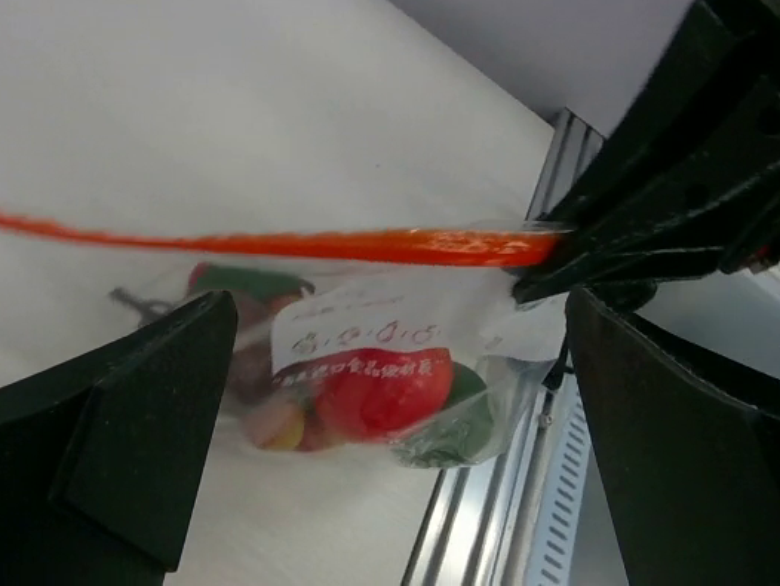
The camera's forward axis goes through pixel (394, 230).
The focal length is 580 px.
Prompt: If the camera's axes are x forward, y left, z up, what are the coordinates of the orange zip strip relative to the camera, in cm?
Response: [20.2, -1.9, -0.6]

